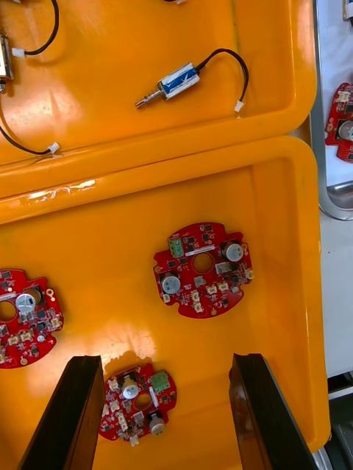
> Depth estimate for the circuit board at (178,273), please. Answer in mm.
268 mm
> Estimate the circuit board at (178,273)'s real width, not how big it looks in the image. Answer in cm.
9.2 cm
